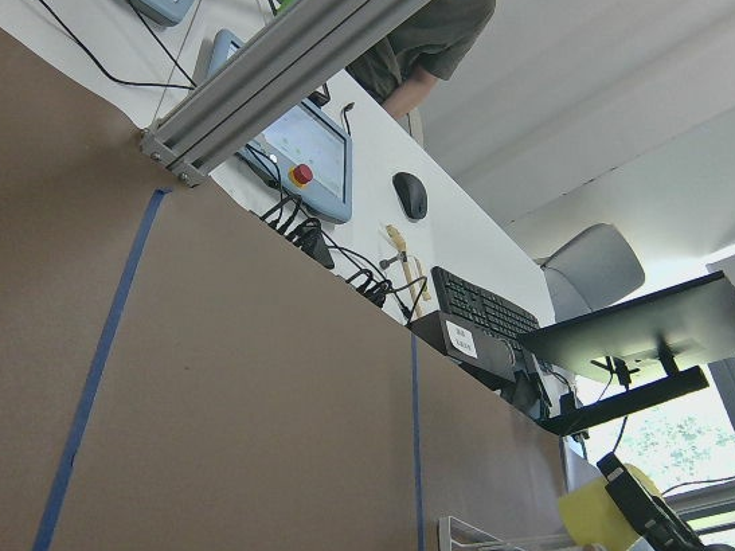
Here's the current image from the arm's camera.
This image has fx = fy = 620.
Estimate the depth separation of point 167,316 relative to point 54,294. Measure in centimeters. Along the optical axis, point 167,316 is offset behind point 54,294 by 7.5 centimeters.
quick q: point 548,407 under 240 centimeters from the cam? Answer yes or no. yes
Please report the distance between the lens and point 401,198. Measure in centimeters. The camera's distance to point 401,198 comes out to 125.2 centimeters.
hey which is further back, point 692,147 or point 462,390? In this photo, of point 692,147 and point 462,390, the more distant one is point 692,147.
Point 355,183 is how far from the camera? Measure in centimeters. From the lens, point 355,183 is about 112.9 centimeters away.
